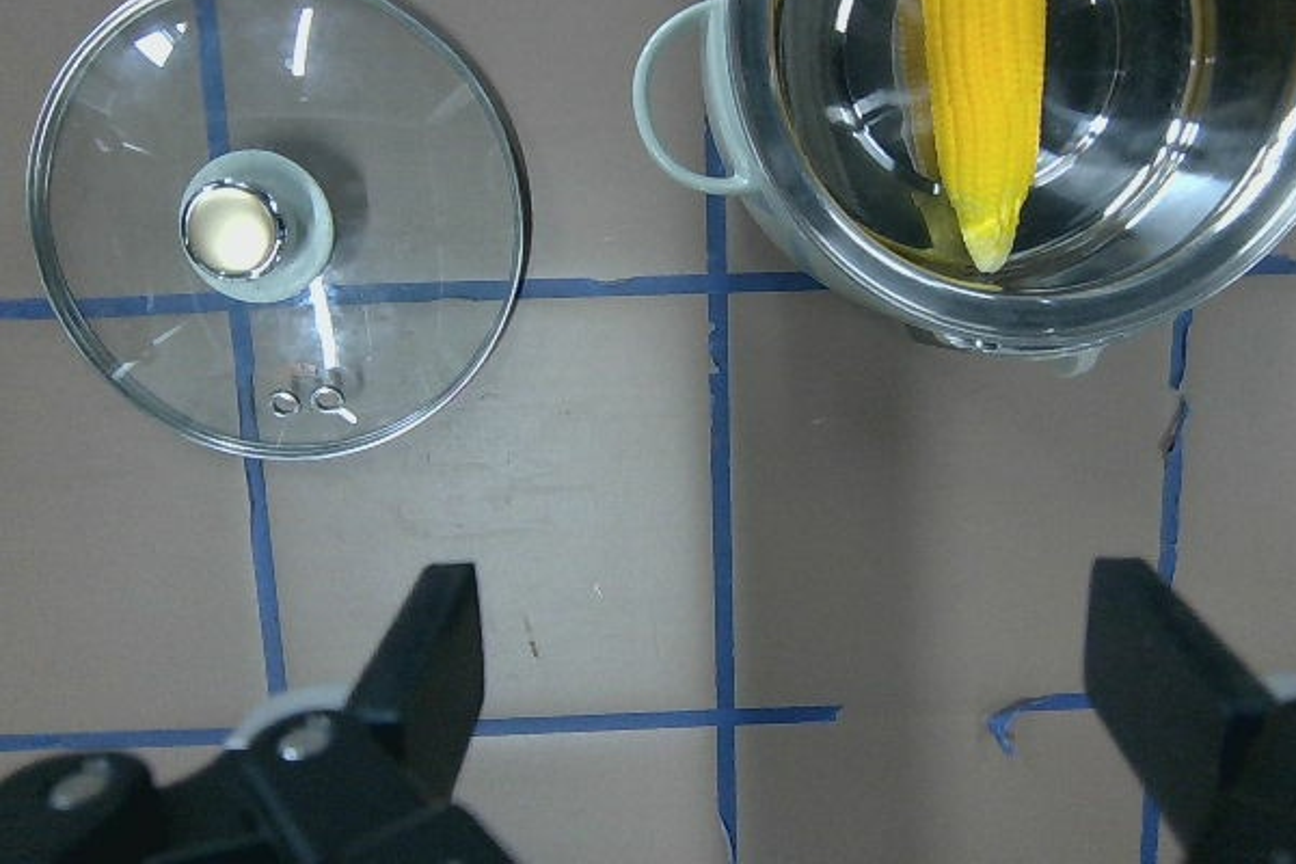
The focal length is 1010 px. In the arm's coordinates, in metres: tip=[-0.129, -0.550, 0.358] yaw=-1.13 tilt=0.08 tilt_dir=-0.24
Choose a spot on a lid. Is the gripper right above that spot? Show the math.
Lid: pixel (281, 199)
Going straight down, the gripper lands at: (711, 318)
Offset right in the picture ≈ -0.189 m
Offset up in the picture ≈ 0.063 m
Picture right, in the arm's axes = (cos(yaw), sin(yaw)) = (cos(-1.13), sin(-1.13)) = (0.427, -0.904)
Picture up, in the arm's axes = (-sin(yaw), cos(yaw)) = (0.904, 0.427)
Move = offset right × picture right + offset up × picture up = -0.189 × (0.427, -0.904) + 0.063 × (0.904, 0.427) = (-0.024, 0.198) m
Goal = tip + move = (-0.129, -0.550) + (-0.024, 0.198) = (-0.153, -0.352) m
Length of the move = √((-0.024)² + 0.198²) = 0.199 m
Lined up (within 0.02 m)? 0.199 ≥ 0.02, so no
